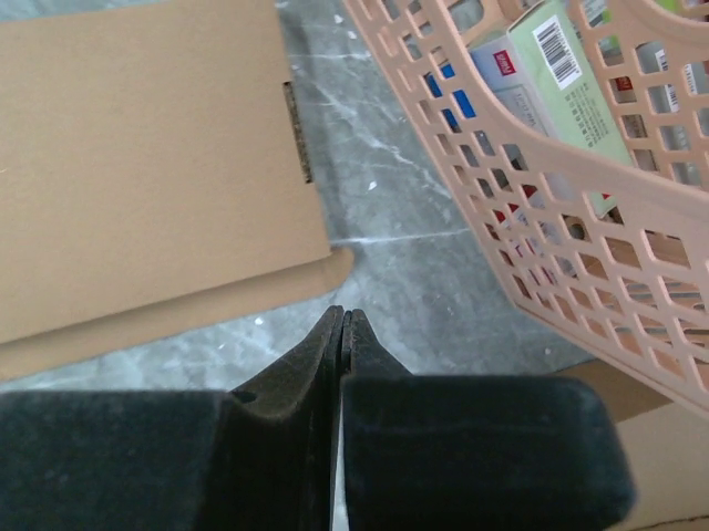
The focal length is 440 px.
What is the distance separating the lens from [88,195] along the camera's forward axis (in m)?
0.197

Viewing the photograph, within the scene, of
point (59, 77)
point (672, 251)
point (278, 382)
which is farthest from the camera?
point (59, 77)

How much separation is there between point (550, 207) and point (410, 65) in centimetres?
9.9

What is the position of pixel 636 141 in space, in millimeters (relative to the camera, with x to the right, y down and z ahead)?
(143, -64, 226)

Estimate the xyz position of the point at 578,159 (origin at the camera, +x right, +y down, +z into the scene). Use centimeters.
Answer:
(7.5, -3.5, 14.9)

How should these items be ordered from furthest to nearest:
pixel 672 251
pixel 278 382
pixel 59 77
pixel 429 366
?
1. pixel 429 366
2. pixel 59 77
3. pixel 672 251
4. pixel 278 382

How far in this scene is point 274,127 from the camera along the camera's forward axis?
8.36 inches

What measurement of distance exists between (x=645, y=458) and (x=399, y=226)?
0.237 m

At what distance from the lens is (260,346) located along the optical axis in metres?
0.271

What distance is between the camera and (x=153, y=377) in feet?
0.846

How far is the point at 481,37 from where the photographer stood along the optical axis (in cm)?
23.9

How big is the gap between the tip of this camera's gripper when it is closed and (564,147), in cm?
9.5

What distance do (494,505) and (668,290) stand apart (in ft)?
0.531

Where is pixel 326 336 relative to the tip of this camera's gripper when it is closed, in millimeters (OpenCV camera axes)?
(-7, 3, -33)

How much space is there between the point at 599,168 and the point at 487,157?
0.070 m

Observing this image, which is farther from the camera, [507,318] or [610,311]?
[507,318]

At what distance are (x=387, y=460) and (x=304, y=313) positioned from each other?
0.811 ft

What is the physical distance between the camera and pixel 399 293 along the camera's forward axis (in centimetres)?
28.7

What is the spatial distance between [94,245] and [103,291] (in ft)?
0.076

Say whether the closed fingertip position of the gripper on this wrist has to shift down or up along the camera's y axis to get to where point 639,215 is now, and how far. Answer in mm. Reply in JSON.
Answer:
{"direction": "up", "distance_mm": 32}

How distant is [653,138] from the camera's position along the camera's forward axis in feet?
0.709

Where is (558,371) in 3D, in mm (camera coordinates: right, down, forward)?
(154, 86, 341)

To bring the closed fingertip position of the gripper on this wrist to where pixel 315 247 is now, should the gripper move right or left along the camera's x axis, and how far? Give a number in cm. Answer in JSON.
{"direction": "left", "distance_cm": 2.2}

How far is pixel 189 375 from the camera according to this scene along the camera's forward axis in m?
0.264

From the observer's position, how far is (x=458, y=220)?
0.937ft
